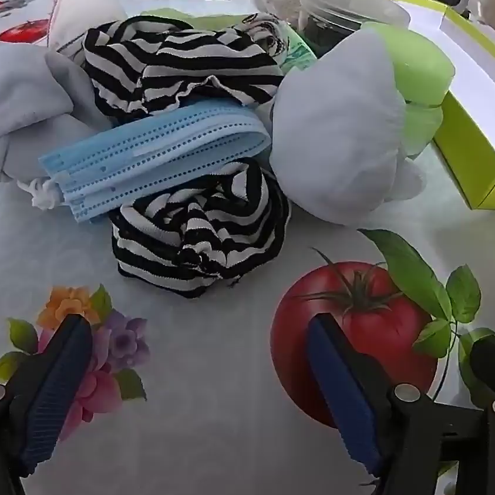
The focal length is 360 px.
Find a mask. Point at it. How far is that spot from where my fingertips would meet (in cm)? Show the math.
Where the fingertips would meet: pixel (196, 320), depth ≈ 13.1 cm
Mask: pixel (155, 155), depth ≈ 12.5 cm
Forward = object depth − fingertip depth = 12.5 − 13.1 = -0.6 cm
Right of the fingertips ≈ -1.4 cm
Down from the fingertips ≈ -6.0 cm
Straight-line distance = √(forward² + right² + down²) = √((-0.6)² + (-1.4)² + (-6.0)²) = 6.2 cm
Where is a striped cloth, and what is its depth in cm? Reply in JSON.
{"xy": [197, 238], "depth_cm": 11.8}
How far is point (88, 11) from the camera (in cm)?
18.0
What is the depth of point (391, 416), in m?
0.065
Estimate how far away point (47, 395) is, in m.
0.076
